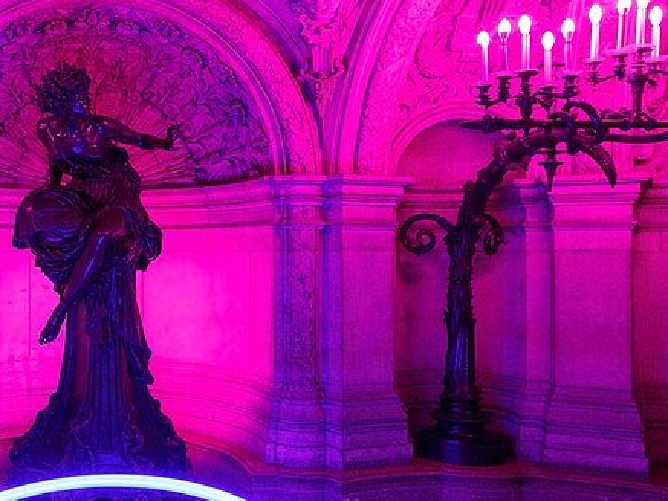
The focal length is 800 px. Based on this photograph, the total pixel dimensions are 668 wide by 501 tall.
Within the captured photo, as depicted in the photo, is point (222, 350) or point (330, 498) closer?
point (330, 498)

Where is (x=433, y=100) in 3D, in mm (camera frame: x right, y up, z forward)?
(740, 1219, 6726)

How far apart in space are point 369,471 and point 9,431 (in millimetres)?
3223

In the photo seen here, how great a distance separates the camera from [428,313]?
7.14m

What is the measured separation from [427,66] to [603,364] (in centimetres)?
260

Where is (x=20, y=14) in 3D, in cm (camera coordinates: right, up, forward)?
(-243, 186, 578)

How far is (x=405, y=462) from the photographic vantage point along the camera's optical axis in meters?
6.44

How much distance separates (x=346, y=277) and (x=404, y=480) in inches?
60.6

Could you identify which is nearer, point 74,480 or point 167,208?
point 74,480

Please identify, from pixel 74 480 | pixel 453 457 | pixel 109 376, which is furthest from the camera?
pixel 453 457

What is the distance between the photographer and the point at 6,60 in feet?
20.3

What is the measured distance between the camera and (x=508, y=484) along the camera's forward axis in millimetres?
6362

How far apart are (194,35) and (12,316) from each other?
3.12 m

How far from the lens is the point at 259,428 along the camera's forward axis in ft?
21.5

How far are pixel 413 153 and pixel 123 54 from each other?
264 centimetres

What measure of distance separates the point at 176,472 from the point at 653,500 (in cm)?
327

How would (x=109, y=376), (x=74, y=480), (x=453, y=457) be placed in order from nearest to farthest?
(x=74, y=480) → (x=109, y=376) → (x=453, y=457)

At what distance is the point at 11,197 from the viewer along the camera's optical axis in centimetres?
690

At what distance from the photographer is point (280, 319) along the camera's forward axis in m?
6.37

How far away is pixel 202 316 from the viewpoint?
7.23 meters

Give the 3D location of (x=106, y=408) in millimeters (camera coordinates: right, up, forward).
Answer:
(-1611, -1126, 5472)

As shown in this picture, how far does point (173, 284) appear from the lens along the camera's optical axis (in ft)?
24.2

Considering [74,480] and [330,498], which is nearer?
[74,480]
